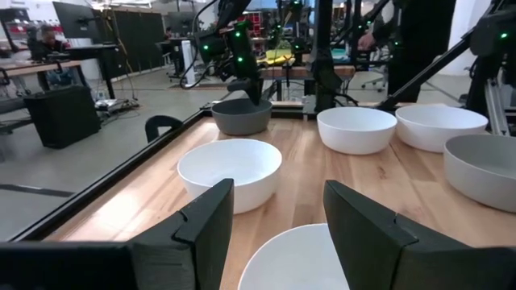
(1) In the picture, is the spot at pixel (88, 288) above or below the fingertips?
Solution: In the picture, the spot at pixel (88, 288) is below the fingertips.
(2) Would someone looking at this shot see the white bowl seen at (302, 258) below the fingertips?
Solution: Yes.
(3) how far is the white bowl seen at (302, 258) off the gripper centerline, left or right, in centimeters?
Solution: 3.3 centimeters right, approximately.
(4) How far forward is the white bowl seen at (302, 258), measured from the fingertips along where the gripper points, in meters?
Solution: The white bowl seen at (302, 258) is 0.114 meters ahead.
